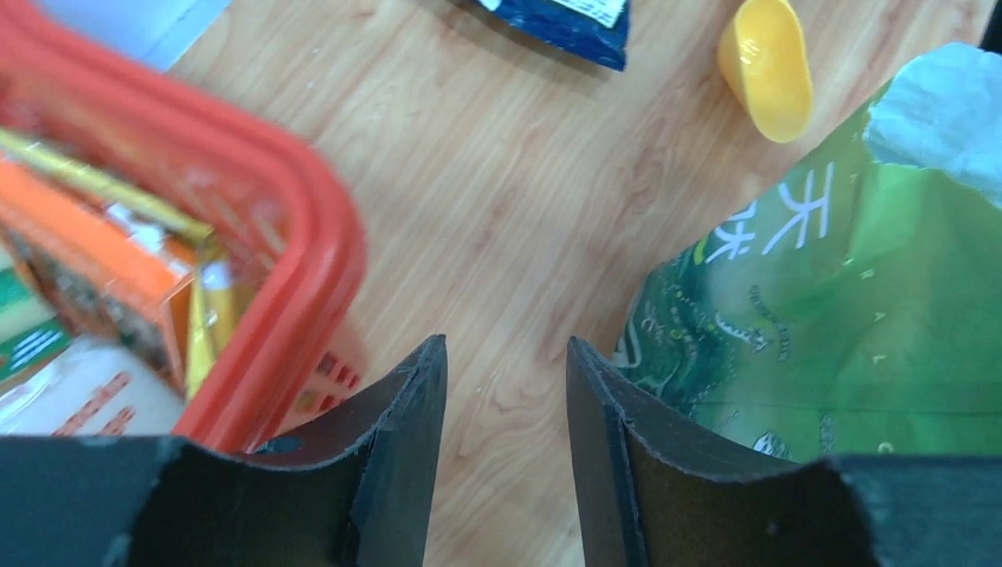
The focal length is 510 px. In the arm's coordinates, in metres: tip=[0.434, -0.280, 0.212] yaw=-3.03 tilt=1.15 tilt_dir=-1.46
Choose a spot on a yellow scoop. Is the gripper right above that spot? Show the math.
Yellow scoop: at (760, 50)
Spot straight below the gripper: (500, 391)
Offset right in the image ≈ 0.192 m
Offset up in the image ≈ 0.253 m
Image right, in the arm's axes = (cos(yaw), sin(yaw)) = (cos(-3.03), sin(-3.03)) = (-0.994, -0.111)
Image up, in the arm's axes = (-sin(yaw), cos(yaw)) = (0.111, -0.994)
Move = offset right * image right + offset up * image up = 0.192 * (-0.994, -0.111) + 0.253 * (0.111, -0.994) = (-0.163, -0.273) m
Goal = tip + move = (0.434, -0.280) + (-0.163, -0.273) = (0.271, -0.553) m
Length of the move = sqrt((-0.163)^2 + (-0.273)^2) = 0.318 m
Lined up (within 0.02 m)? 0.318 >= 0.02, so no
